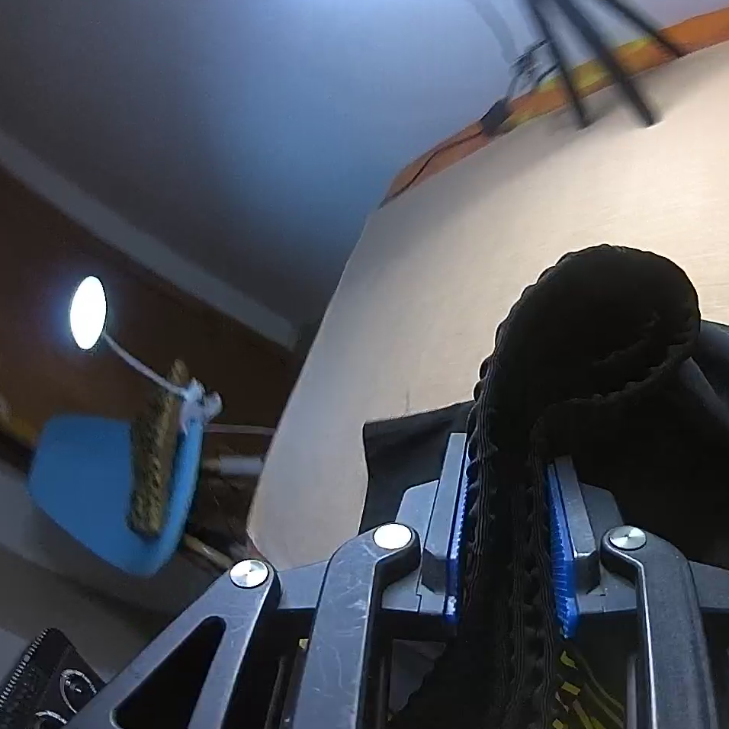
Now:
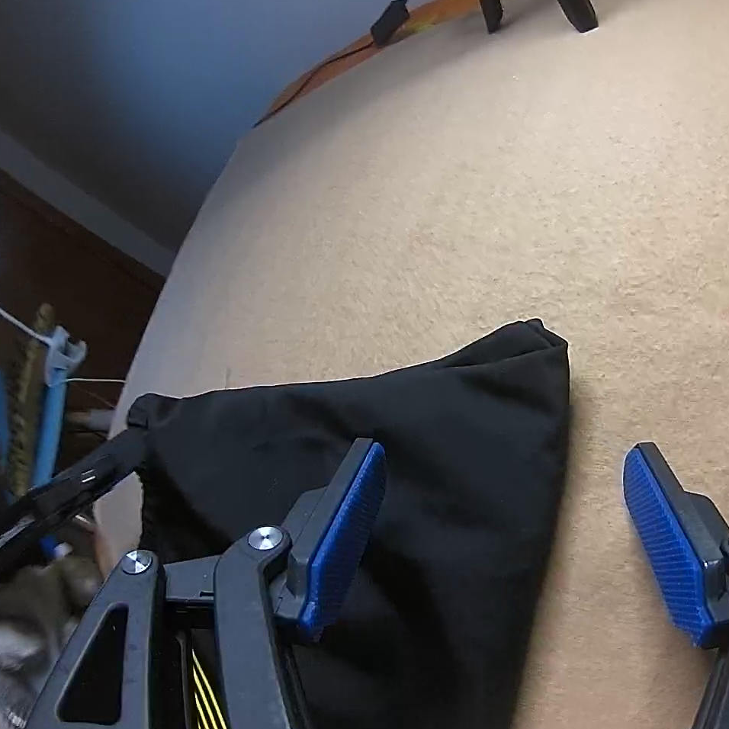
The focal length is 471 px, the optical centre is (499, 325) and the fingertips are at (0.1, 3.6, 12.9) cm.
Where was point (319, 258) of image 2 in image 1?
[484, 304]
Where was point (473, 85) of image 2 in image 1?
[575, 172]
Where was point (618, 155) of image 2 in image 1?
[678, 219]
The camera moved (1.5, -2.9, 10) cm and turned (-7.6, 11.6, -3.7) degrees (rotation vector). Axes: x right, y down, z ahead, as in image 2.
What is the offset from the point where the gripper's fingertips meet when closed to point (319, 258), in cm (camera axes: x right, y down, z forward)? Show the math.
In image 1: (484, 304)
Lens distortion: too large to triangulate
Estimated depth ≈ 25.1 cm
Right of the camera ≈ -10.2 cm
Down from the camera ≈ -3.8 cm
Offset = (right, down, depth) − fingertips = (-10.2, -3.8, 25.1) − (0.1, 3.6, 12.9) = (-10.3, -7.4, 12.2) cm
Would the fingertips close on that exact spot? no
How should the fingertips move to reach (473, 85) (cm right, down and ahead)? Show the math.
In image 1: (575, 172)
Lens distortion: too large to triangulate
Estimated depth ≈ 25.0 cm
Right of the camera ≈ -1.5 cm
Down from the camera ≈ -14.0 cm
Offset = (right, down, depth) − fingertips = (-1.5, -14.0, 25.0) − (0.1, 3.6, 12.9) = (-1.6, -17.6, 12.1) cm
Would the fingertips close on that exact spot? no
